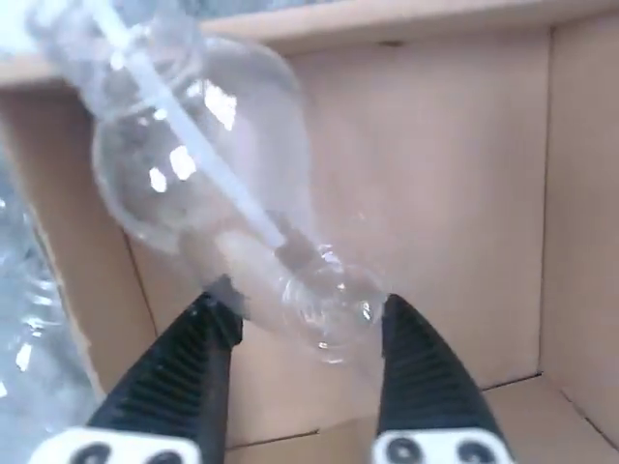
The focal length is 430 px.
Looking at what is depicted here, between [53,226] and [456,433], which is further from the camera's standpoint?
[53,226]

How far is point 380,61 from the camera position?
17.0cm

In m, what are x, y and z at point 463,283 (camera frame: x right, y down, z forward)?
(0.070, 0.024, 0.209)

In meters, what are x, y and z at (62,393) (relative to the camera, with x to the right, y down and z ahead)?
(-0.097, 0.061, 0.166)

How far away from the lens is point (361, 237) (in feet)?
0.63

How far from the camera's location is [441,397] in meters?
0.09

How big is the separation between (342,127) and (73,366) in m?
0.14

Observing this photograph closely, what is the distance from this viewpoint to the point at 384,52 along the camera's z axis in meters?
0.17

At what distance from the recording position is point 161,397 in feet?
0.29

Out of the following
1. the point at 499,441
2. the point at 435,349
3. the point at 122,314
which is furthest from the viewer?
the point at 122,314

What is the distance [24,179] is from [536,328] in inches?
8.99

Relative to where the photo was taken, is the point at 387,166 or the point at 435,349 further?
the point at 387,166

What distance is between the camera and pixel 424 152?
0.18 metres

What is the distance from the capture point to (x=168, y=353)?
10.1 cm

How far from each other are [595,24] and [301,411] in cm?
19.9

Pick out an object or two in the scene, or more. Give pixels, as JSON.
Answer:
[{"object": "bottle", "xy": [192, 145]}]

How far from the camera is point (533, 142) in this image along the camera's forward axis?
192 millimetres

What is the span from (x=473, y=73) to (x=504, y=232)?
7.4cm
